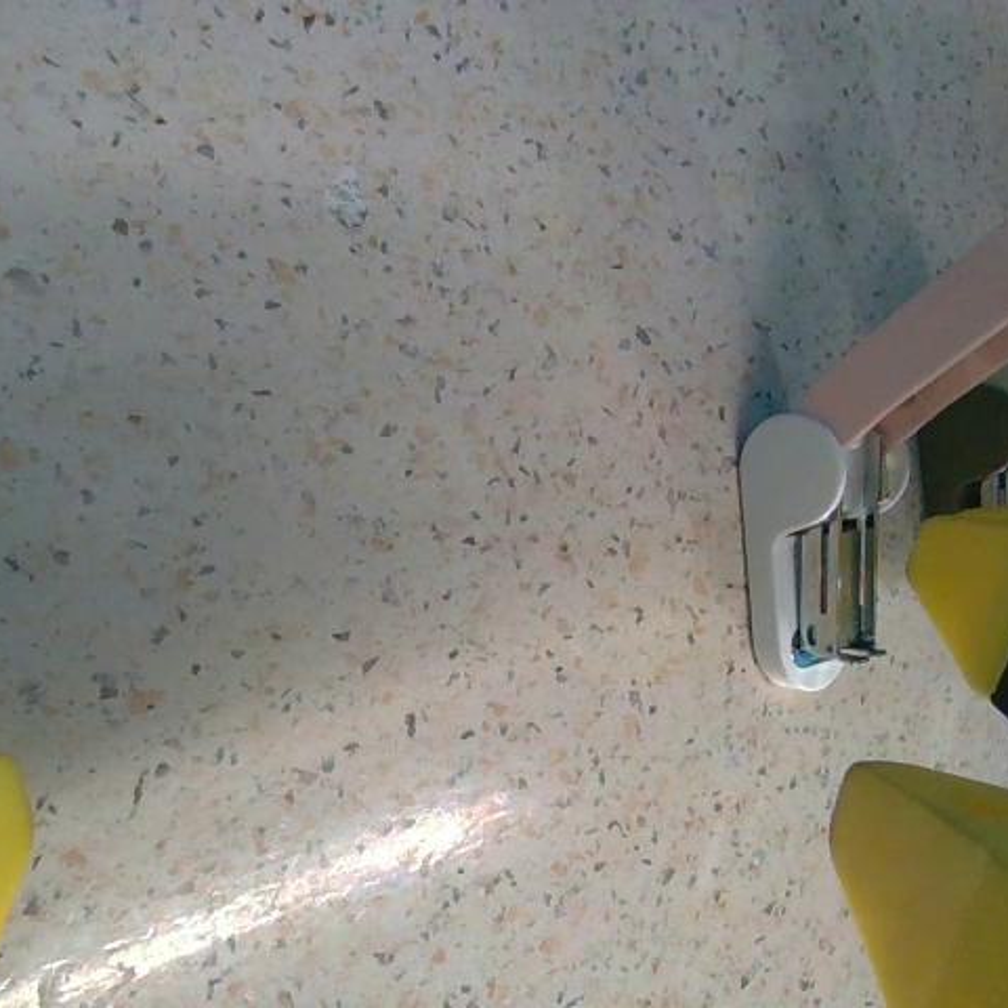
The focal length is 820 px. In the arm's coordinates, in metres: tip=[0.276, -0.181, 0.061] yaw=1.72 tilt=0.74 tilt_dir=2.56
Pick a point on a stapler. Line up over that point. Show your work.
Stapler: at (794, 547)
Spot straight below the gripper: (270, 720)
Offset right in the picture: about 0.119 m
Offset up in the picture: about 0.029 m
Picture right, in the arm's axes = (cos(yaw), sin(yaw)) = (cos(1.72), sin(1.72)) = (-0.149, 0.989)
Picture up, in the arm's axes = (-sin(yaw), cos(yaw)) = (-0.989, -0.149)
Move = offset right * picture right + offset up * picture up = 0.119 * (-0.149, 0.989) + 0.029 * (-0.989, -0.149) = (-0.046, 0.113) m
Goal = tip + move = (0.276, -0.181) + (-0.046, 0.113) = (0.230, -0.068) m
Length of the move = sqrt((-0.046)^2 + 0.113^2) = 0.122 m
Lined up before the move (within 0.02 m)? 0.122 >= 0.02, so no
